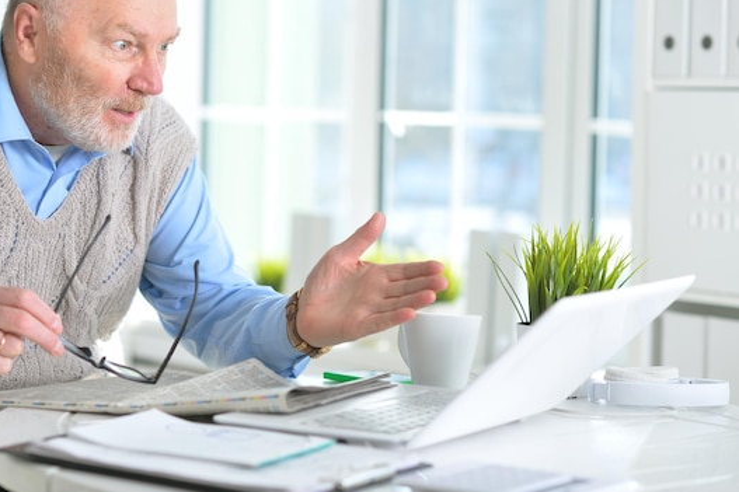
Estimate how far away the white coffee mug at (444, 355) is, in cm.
231.7
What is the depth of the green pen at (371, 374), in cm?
237.7
